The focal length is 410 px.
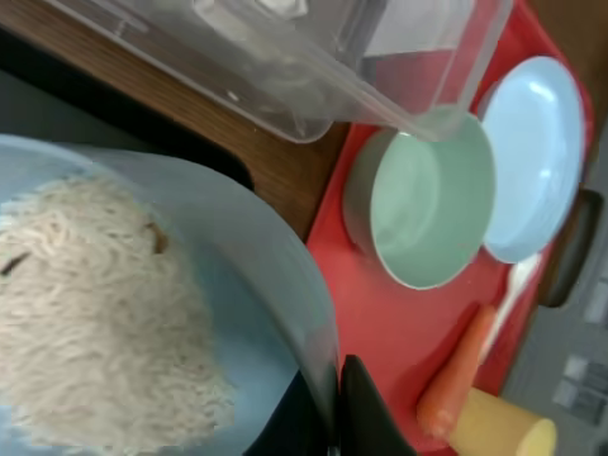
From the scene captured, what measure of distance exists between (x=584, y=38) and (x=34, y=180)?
1.663 feet

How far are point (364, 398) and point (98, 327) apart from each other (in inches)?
3.05

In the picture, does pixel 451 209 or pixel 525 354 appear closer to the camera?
pixel 451 209

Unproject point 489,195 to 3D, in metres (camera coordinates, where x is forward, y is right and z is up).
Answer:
(0.287, 0.135, 0.023)

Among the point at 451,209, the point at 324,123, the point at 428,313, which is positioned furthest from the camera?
the point at 428,313

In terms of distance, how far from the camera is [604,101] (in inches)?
17.99

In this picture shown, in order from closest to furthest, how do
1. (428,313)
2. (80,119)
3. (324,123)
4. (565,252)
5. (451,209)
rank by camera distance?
(80,119), (324,123), (451,209), (428,313), (565,252)

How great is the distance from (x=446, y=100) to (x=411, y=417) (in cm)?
29.9

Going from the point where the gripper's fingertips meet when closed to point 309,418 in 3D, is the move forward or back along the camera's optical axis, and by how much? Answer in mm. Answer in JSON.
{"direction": "back", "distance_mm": 31}

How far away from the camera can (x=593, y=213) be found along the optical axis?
1.492ft

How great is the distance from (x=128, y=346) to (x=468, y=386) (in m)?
0.330

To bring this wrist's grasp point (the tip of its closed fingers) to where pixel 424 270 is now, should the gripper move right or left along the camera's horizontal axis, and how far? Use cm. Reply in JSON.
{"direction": "right", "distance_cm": 8.1}

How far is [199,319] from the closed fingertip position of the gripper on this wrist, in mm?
42

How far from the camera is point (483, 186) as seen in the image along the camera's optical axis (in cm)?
28.8

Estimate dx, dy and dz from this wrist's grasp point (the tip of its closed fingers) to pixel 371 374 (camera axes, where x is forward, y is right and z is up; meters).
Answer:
(0.229, 0.048, -0.083)

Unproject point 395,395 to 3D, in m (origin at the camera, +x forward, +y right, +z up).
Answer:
(0.345, 0.079, -0.144)

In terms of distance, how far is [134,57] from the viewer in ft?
0.647

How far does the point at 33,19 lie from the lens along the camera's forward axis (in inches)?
6.94

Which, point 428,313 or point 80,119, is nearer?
point 80,119

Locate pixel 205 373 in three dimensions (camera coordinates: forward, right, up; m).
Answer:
(0.117, -0.027, -0.041)

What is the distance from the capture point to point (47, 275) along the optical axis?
107 mm

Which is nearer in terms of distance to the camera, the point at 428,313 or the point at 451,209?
the point at 451,209

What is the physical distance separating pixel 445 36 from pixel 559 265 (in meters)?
0.396

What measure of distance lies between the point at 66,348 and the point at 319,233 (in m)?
0.177

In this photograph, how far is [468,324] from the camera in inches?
15.10

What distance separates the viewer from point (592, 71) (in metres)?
0.427

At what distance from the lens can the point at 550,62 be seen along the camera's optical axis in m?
0.341
